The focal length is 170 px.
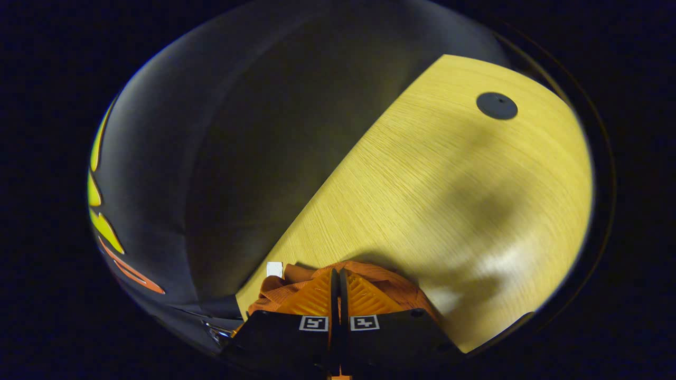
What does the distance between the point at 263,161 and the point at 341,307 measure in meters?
0.181

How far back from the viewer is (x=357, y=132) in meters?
0.237

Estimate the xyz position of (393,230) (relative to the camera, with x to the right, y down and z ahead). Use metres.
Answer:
(0.058, 0.044, 0.171)

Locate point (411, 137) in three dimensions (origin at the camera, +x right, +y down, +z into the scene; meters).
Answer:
(0.090, -0.081, 0.189)

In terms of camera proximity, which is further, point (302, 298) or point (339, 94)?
point (339, 94)

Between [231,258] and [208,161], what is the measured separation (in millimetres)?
249

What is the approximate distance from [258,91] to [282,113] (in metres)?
0.039

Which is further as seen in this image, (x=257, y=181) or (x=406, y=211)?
(x=257, y=181)

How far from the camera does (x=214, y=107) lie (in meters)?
0.103

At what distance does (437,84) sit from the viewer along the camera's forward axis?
171mm

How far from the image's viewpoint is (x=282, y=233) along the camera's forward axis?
0.321 m

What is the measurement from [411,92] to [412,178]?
6.70 inches

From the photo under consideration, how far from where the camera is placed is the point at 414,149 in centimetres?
18.1

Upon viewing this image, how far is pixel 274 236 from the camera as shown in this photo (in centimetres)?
31.4

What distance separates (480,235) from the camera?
10.4 centimetres

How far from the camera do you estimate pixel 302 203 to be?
286 mm

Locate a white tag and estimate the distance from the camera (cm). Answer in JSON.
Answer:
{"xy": [274, 269], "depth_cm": 31.5}
